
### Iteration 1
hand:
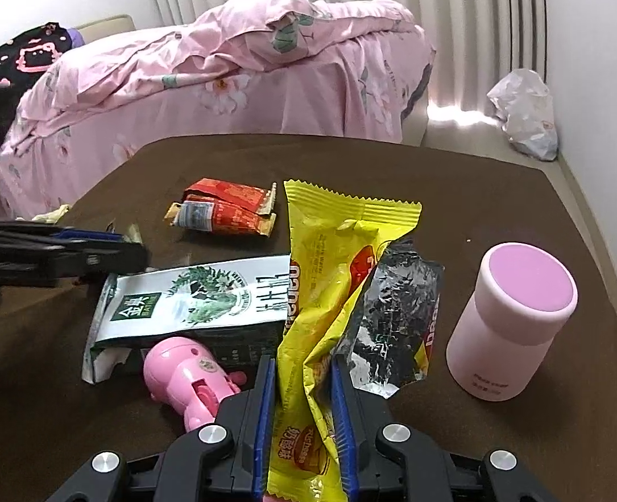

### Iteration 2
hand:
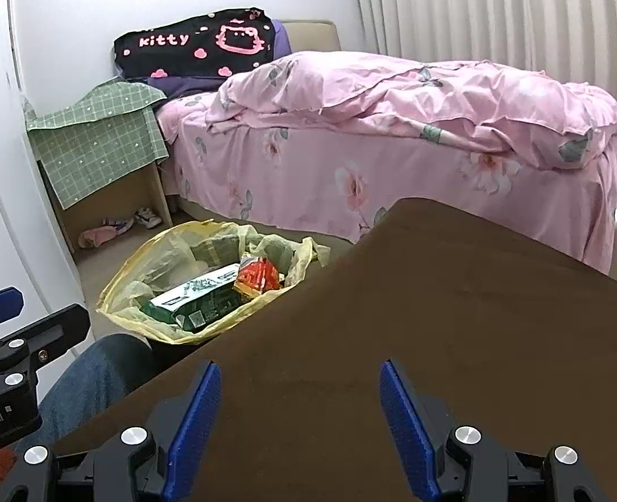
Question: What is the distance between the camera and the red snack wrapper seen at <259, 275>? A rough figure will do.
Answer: 14 in

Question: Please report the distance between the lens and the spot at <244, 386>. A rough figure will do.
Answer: 9 in

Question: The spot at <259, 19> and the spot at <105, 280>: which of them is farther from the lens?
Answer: The spot at <259, 19>

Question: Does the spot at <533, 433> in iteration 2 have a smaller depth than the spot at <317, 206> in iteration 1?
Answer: No

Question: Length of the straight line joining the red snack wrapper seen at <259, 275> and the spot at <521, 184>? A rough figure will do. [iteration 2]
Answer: 16 in

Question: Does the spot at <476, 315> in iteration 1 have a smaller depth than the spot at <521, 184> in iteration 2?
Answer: Yes

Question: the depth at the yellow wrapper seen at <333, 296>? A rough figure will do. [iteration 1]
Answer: 4 in

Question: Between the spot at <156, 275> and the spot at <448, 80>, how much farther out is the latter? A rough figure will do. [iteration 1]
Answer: 66 in

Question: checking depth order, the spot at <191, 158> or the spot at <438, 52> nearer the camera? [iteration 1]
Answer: The spot at <191, 158>

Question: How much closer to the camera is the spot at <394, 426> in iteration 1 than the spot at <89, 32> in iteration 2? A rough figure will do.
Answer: 52 in

